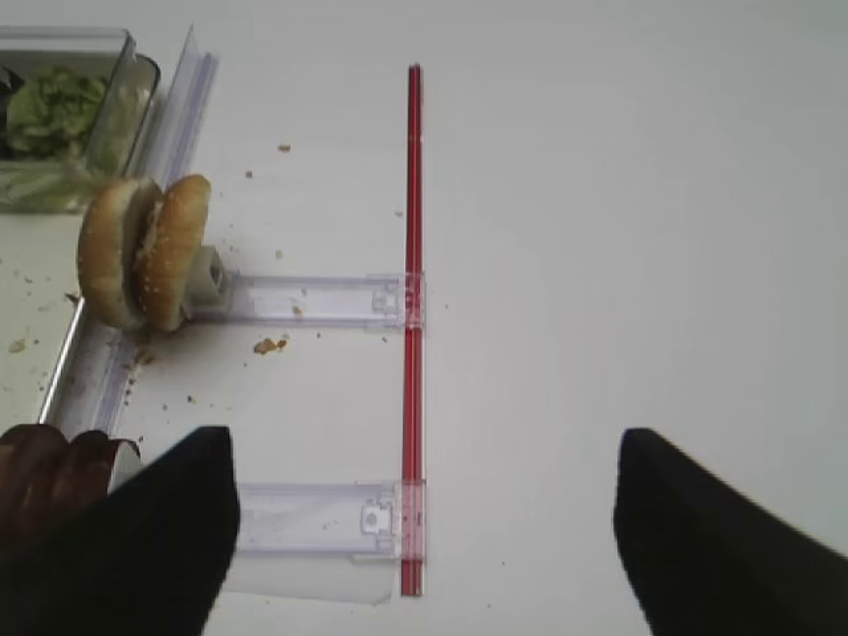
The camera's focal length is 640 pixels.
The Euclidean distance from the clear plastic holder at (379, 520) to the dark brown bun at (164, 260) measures 6.5 in.
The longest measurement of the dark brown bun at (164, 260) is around 3.0 in.
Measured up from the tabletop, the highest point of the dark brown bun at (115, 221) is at 3.6 in.
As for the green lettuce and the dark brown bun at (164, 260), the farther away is the green lettuce.
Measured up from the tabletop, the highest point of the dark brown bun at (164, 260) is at 3.3 in.
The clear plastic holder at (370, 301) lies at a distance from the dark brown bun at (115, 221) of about 5.8 in.
